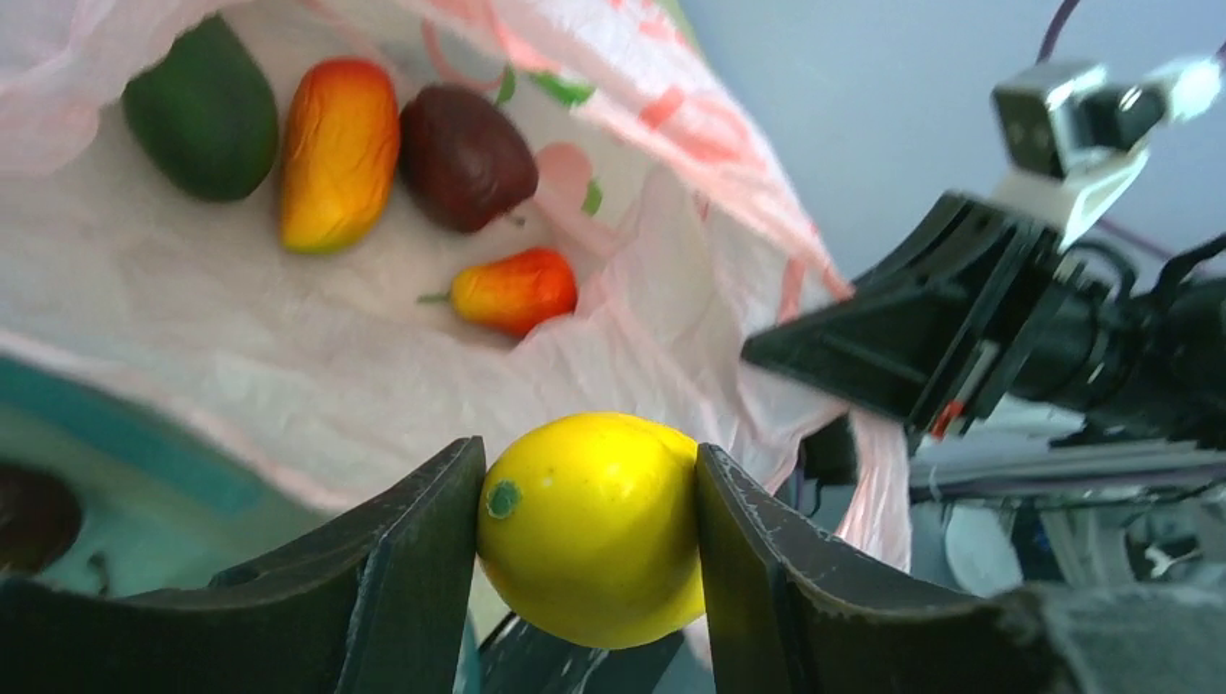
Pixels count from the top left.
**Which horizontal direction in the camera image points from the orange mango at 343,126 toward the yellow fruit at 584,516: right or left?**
right

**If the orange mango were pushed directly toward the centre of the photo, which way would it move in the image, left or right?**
right

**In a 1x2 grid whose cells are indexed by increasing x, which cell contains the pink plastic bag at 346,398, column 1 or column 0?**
column 0

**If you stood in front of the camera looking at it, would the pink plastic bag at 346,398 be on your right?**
yes

